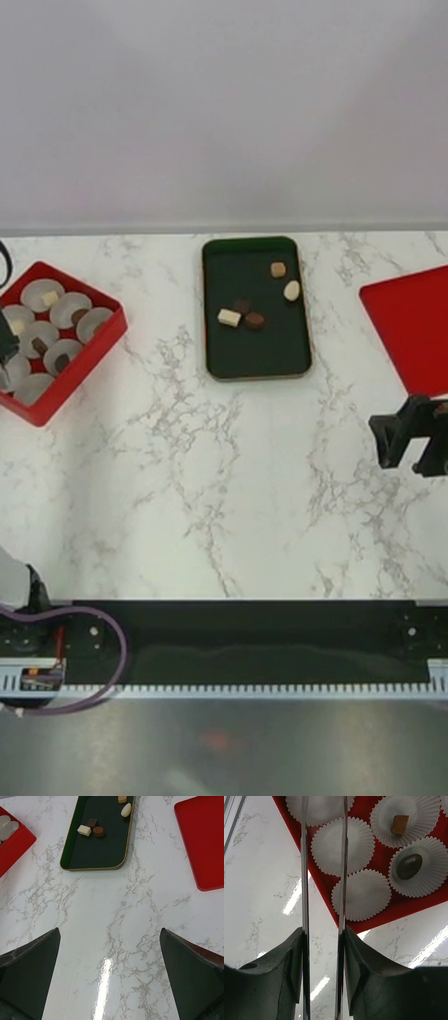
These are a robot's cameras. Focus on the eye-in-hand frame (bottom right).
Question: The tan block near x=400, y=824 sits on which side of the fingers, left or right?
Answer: right

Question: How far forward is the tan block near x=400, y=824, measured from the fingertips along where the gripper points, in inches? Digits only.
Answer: 5.0

